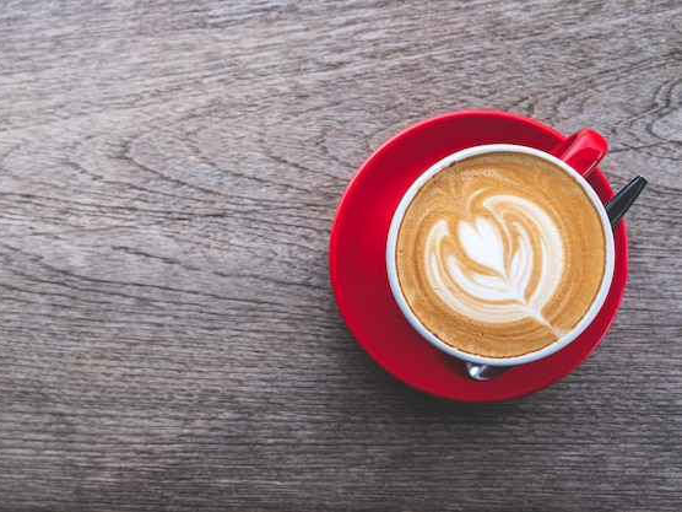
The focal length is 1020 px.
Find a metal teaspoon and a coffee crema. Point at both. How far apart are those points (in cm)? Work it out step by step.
Metal teaspoon: at (615, 217), depth: about 48.2 cm
Coffee crema: at (501, 254), depth: about 46.0 cm
Offset across the image: about 6.1 cm
Depth offset = 48.2 - 46.0 = 2.2 cm
Distance = sqrt(offset across the image^2 + depth offset^2) = sqrt(6.1^2 + 2.2^2) = 6.5 cm
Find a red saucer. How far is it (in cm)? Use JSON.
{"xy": [371, 260], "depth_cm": 49.7}
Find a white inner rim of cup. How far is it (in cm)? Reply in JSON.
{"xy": [426, 330], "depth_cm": 45.5}
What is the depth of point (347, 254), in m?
0.49
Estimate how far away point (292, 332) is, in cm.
52.5
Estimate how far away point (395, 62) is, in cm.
52.6
